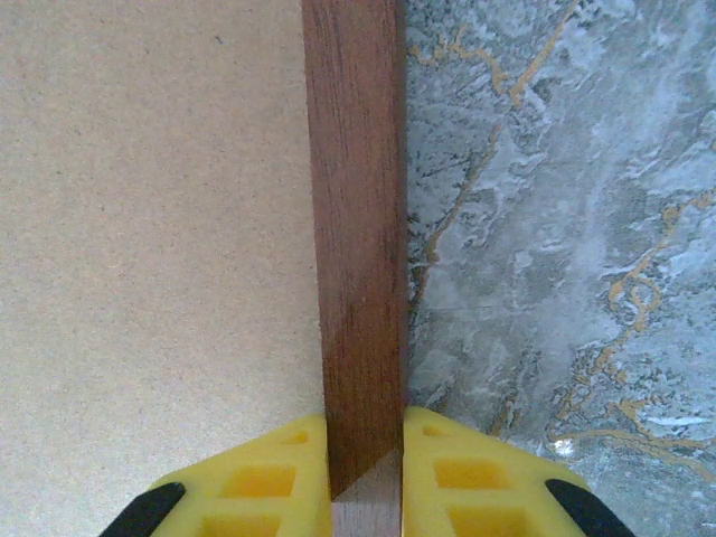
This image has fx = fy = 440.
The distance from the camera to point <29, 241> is 109 mm.
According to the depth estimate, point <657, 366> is 87 mm from the camera.
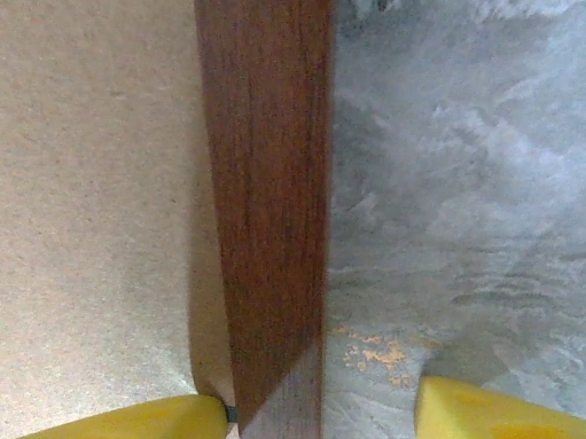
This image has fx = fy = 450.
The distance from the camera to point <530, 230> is 73 mm.
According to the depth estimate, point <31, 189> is 76 mm from the camera.
